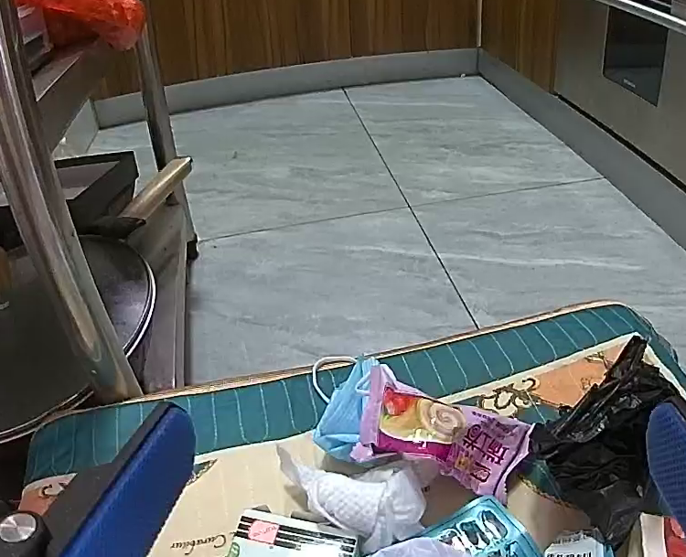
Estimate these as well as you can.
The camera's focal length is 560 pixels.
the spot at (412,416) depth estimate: 31.6 centimetres
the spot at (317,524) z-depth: 30.9 centimetres
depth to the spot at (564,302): 81.5 centimetres
